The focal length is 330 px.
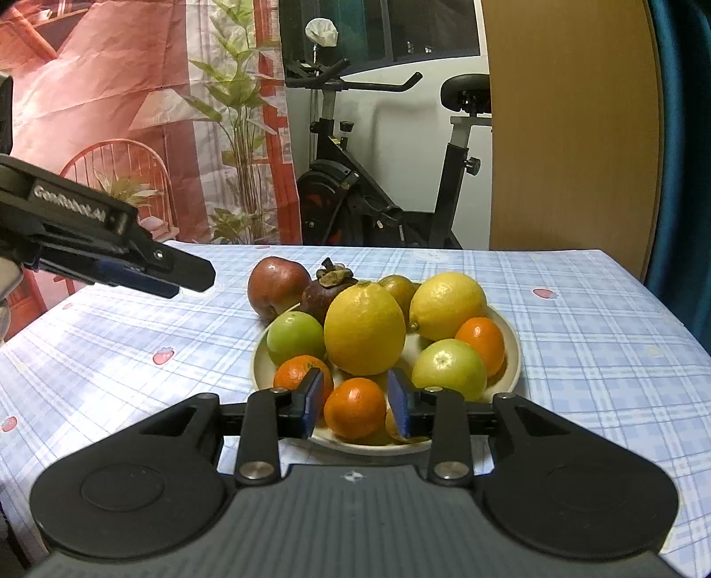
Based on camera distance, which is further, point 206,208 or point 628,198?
point 206,208

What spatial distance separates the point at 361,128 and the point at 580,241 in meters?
1.249

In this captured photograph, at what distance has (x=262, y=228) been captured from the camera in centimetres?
125.3

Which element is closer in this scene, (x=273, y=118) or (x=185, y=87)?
(x=185, y=87)

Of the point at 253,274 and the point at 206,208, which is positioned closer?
the point at 253,274

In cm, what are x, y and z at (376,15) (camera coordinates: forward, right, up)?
(126.5, 11.7, 141.7)

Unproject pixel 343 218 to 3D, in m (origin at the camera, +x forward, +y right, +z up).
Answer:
(1.325, -0.038, 0.300)

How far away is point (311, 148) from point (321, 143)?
325mm

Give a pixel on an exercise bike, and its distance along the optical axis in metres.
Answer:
(377, 191), 1.177 metres

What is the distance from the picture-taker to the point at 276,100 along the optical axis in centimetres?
111.5

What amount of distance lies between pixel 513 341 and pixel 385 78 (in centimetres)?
141.6

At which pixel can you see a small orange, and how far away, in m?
(354, 413), 0.149 m

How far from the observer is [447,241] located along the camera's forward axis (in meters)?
1.096

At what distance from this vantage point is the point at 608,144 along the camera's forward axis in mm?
380

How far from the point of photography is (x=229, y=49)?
0.903 metres

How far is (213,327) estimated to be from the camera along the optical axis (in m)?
0.332

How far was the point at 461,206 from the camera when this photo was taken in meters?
1.271

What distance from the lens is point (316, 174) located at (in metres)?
1.320

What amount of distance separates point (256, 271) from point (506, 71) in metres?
0.532
